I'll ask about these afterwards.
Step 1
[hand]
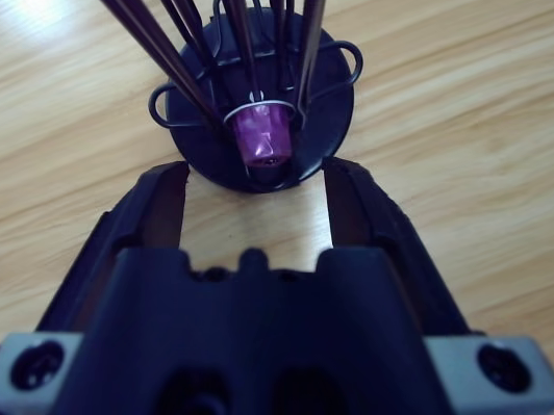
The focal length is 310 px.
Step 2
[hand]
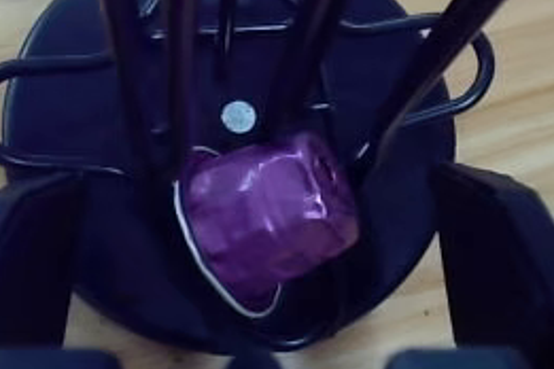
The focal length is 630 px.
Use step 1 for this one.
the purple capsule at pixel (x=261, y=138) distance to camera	0.141 m
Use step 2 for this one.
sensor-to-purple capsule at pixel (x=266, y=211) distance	0.114 m
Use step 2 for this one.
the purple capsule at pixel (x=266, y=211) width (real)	0.031 m
